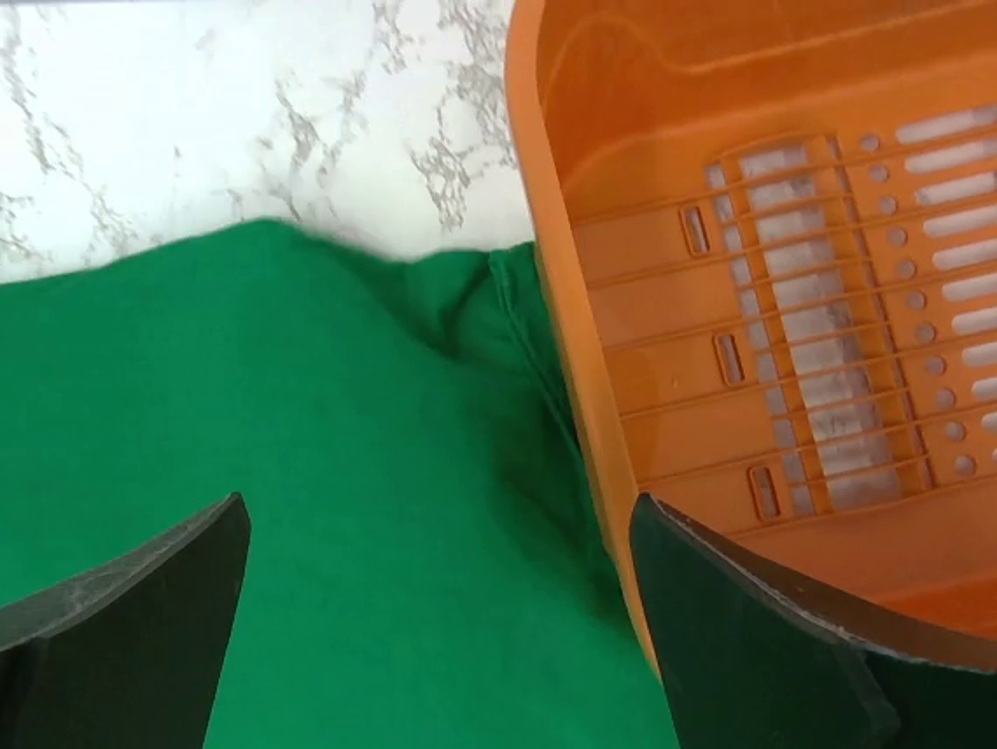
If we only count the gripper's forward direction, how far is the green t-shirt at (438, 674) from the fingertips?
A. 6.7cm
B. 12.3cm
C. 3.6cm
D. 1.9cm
C
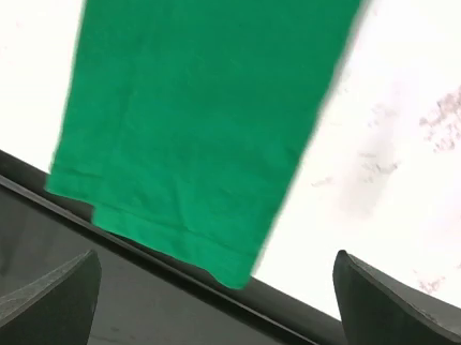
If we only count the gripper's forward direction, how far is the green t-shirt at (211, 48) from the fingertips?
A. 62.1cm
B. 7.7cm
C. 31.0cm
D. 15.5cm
D
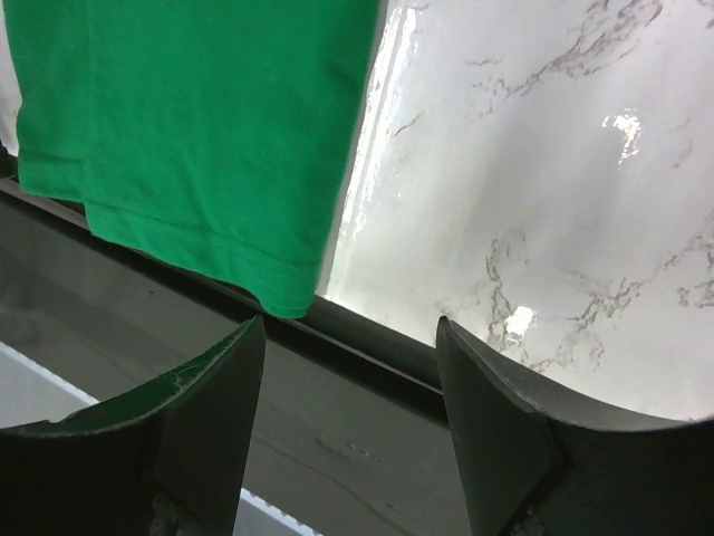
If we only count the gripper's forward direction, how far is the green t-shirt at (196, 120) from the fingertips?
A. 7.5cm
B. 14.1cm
A
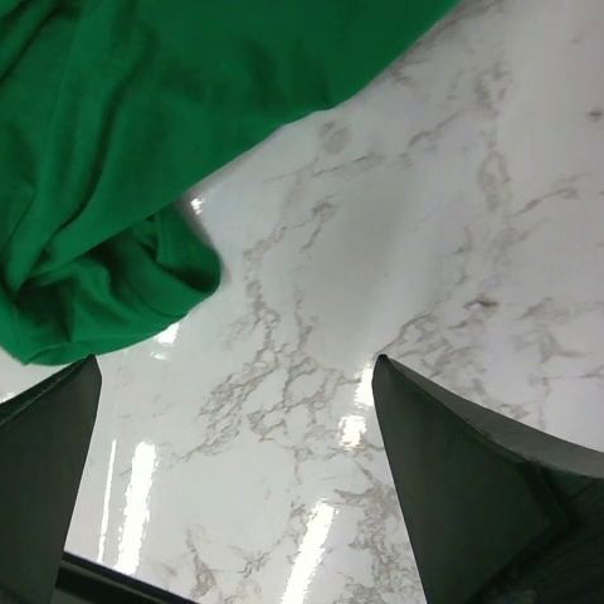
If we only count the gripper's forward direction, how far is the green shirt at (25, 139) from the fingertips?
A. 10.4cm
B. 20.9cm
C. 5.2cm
A
